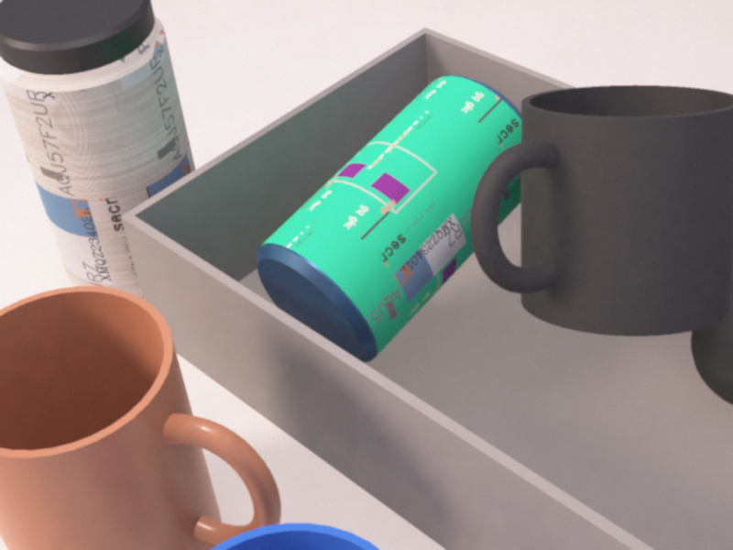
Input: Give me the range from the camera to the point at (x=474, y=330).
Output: Roughly 52.3 centimetres.
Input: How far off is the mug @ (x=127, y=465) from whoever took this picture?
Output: Roughly 37.2 centimetres.
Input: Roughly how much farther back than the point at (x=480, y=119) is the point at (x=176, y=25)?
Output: Roughly 29.4 centimetres.
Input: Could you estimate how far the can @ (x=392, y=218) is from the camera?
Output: Roughly 45.0 centimetres.
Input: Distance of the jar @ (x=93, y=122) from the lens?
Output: Roughly 48.5 centimetres.
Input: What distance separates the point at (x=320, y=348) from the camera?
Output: Roughly 42.3 centimetres.
